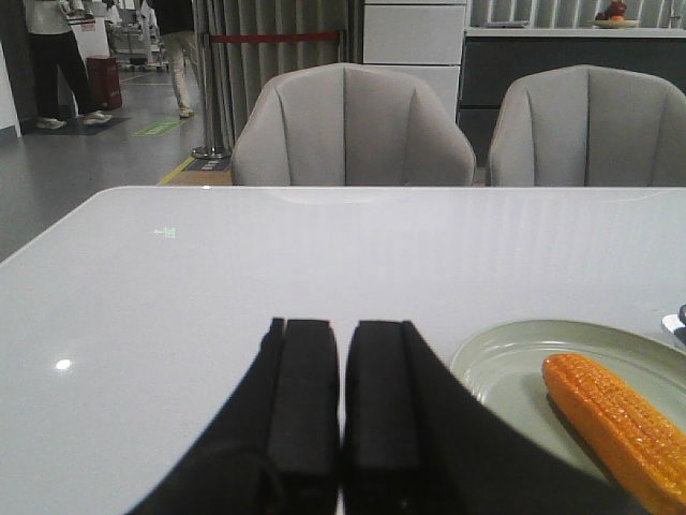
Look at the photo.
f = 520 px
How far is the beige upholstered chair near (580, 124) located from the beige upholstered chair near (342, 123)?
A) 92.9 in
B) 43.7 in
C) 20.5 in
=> C
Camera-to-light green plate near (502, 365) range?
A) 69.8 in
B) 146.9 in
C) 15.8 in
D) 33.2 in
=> C
